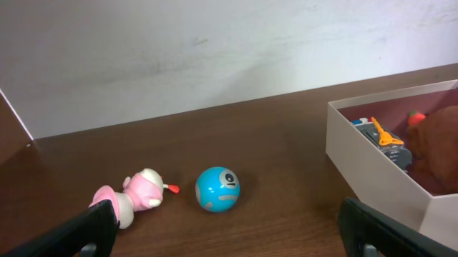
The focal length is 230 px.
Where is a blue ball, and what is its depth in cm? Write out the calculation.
Location: (217, 185)
Edges: (195, 189), (240, 189)
Size in the image = 240 − 195 = 45 px
True size ≈ 5.7 cm
Distance from the camera = focal length × true size / size in the image = 230 × 5.7 / 45 = 29.1 cm
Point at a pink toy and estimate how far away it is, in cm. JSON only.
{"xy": [140, 198], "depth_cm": 32.0}
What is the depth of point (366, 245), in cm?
8.0
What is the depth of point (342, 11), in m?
0.538
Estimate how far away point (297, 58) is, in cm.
58.5
